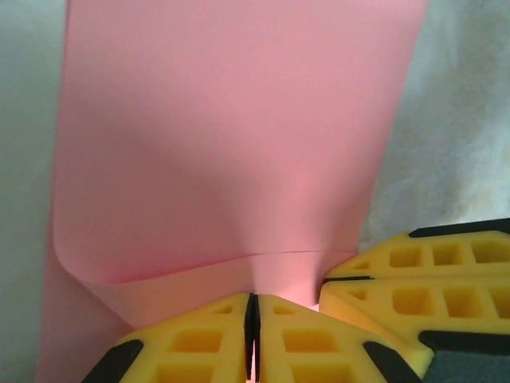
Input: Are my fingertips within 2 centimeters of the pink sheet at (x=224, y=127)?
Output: No
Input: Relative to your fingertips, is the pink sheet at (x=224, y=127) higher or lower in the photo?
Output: Higher
